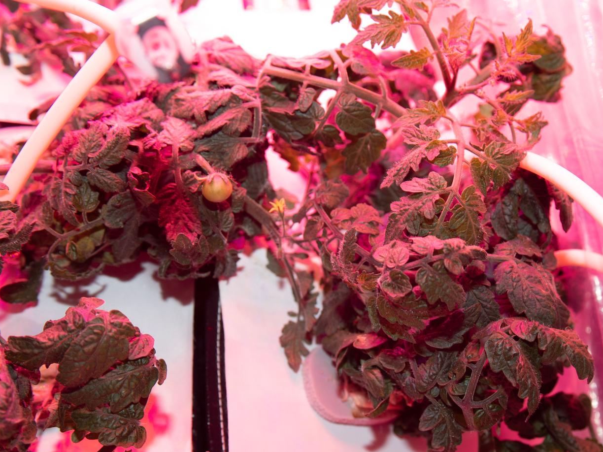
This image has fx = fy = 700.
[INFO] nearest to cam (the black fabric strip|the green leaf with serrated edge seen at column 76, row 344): the green leaf with serrated edge
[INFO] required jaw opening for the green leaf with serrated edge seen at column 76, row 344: 29 millimeters
